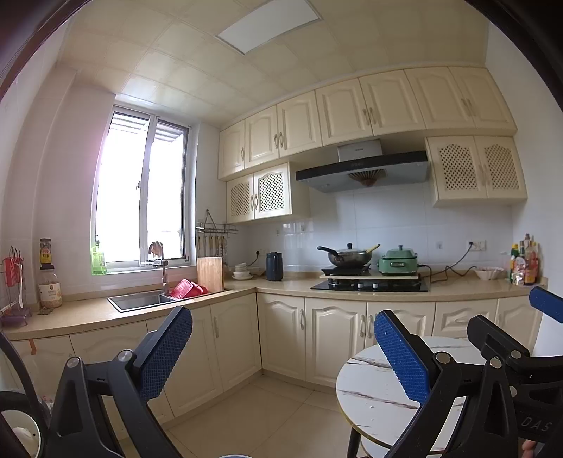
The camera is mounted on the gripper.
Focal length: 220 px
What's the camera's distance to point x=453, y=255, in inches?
36.7 inches
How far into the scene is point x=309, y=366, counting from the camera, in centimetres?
103.7 centimetres
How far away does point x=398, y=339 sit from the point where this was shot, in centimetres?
8.4 centimetres
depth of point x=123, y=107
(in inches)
38.9 inches
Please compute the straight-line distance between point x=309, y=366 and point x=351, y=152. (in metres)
1.134 metres
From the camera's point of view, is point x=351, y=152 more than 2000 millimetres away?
no
